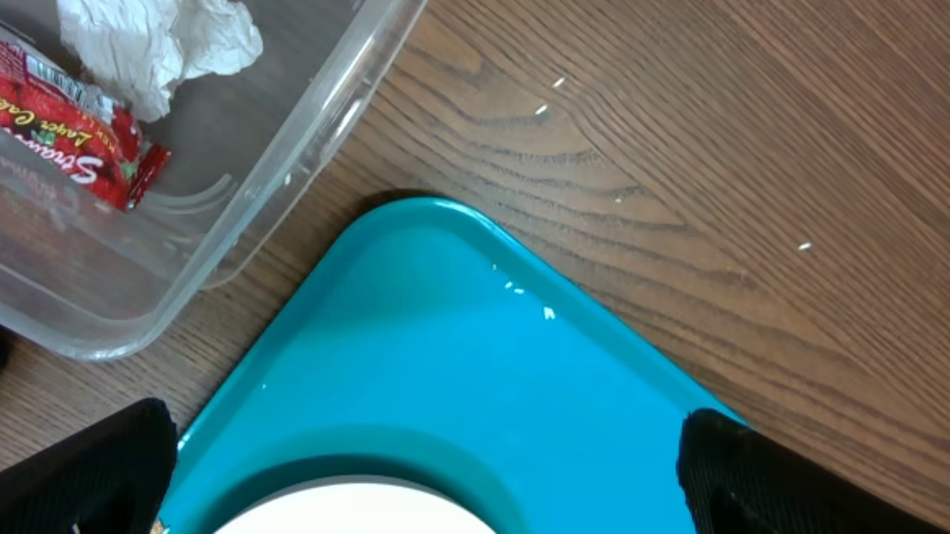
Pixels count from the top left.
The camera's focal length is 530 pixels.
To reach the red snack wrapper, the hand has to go left.
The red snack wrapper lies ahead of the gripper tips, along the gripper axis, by 4.8 inches.
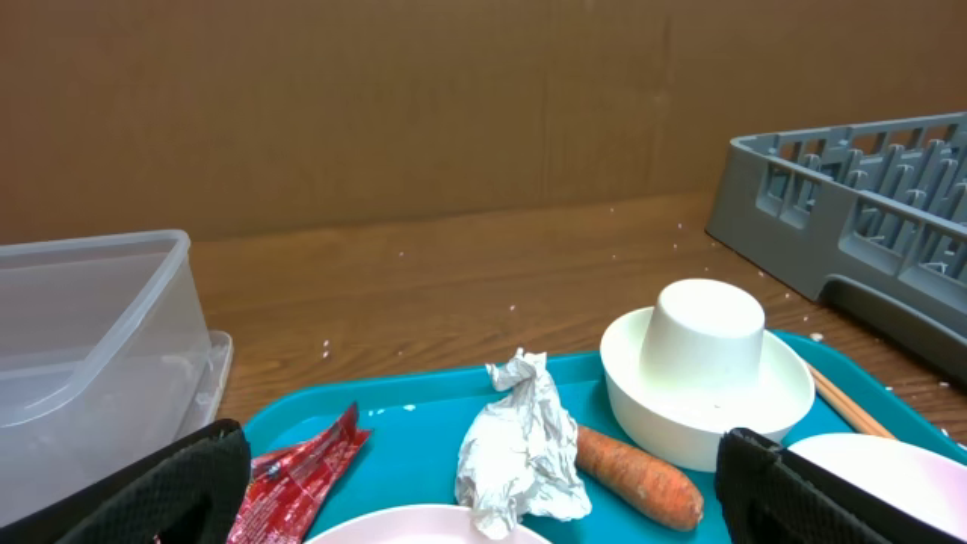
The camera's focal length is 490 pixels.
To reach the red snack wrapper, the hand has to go left.
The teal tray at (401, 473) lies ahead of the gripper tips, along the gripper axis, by 5.3 inches.
